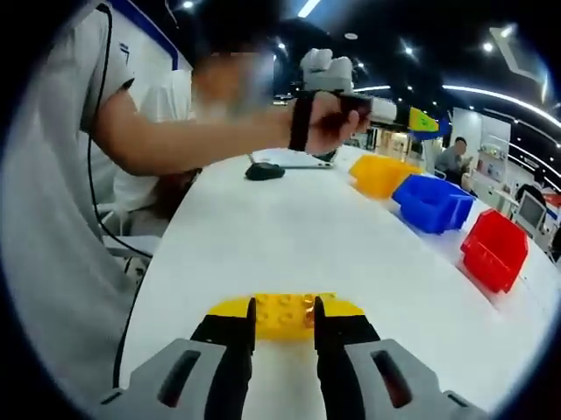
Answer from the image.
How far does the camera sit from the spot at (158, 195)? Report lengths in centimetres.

54.9 centimetres

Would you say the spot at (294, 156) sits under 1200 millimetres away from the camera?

yes

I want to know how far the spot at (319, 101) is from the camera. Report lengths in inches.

7.5 inches

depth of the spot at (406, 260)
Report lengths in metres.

0.192 metres

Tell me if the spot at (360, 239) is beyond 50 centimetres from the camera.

no

